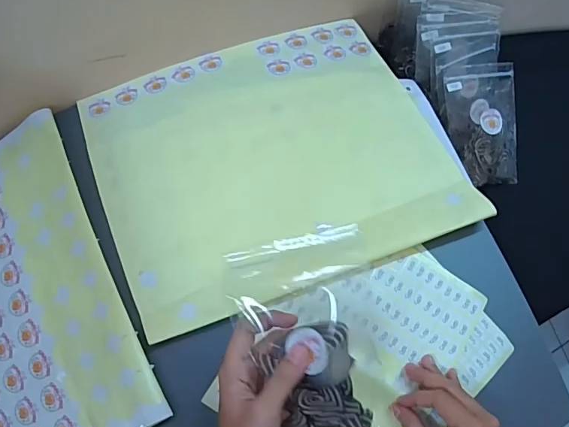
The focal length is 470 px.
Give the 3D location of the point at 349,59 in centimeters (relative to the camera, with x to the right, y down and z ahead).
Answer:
(6.8, -17.3, 49.4)

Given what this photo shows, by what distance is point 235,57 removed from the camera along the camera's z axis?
1.594 ft

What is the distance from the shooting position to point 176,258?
1.248 feet

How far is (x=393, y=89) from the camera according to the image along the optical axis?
475 mm

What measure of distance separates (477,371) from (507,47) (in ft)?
1.83

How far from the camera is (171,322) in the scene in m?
0.36

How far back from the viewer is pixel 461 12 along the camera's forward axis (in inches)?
18.05

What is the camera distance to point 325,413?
288 millimetres

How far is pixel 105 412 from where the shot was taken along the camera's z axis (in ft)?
1.06

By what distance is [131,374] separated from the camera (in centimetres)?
33.5

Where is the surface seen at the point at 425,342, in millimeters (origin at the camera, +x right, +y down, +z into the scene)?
(120, 108, 370)

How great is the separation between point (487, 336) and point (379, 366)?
106mm

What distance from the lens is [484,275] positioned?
0.40 metres

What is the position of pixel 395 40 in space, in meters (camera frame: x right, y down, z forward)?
(0.130, -0.217, 0.532)
